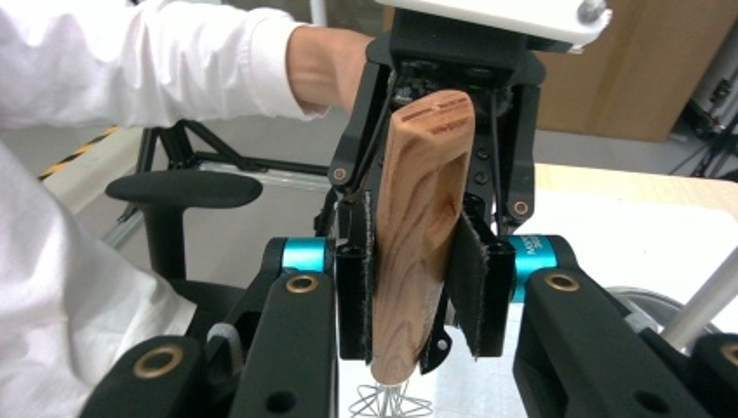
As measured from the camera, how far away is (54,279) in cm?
36.5

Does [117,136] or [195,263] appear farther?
[117,136]

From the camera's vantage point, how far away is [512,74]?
0.14m

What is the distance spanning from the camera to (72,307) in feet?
1.26

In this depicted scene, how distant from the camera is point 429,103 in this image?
0.08m

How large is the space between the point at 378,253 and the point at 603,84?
81.33 inches

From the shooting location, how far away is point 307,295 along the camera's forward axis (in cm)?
6.8

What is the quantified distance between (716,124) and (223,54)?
2213mm

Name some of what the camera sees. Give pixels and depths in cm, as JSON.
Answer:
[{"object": "handle", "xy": [422, 199], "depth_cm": 8.2}]

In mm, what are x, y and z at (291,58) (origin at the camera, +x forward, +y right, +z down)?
(294, -61, -117)

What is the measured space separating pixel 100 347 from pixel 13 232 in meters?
0.14

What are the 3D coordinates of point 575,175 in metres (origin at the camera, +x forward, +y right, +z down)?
(0.577, 0.315, -0.051)

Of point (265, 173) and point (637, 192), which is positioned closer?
point (637, 192)

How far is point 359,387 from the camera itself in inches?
12.89

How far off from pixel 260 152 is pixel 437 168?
1792 mm

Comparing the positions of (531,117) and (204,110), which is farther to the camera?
(204,110)

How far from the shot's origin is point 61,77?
33.9 centimetres

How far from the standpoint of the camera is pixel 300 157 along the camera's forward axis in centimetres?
173.1
